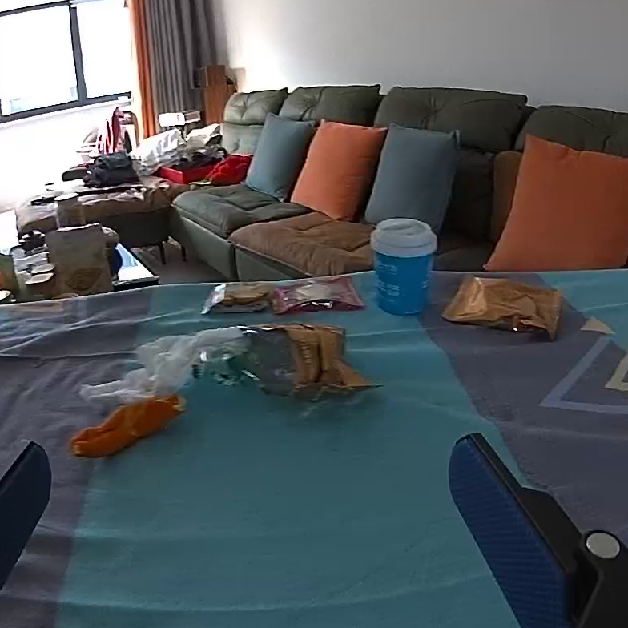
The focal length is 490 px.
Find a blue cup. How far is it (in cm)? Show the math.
Position in the image: (403, 267)
Opposite edges: (373, 266), (432, 266)
Apparent size = 432 − 373 = 59 px
Real size ≈ 5.4 cm
Distance from the camera = focal length × real size ÷ apparent size = 490 × 5.4 ÷ 59 = 44.8 cm
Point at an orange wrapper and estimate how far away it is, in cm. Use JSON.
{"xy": [128, 424], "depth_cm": 31.5}
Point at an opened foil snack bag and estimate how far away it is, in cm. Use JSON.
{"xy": [300, 367], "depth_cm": 31.7}
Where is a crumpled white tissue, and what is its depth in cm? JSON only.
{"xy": [163, 367], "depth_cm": 34.7}
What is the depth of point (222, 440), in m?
0.312
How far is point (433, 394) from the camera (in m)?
0.331
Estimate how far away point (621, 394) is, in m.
0.291
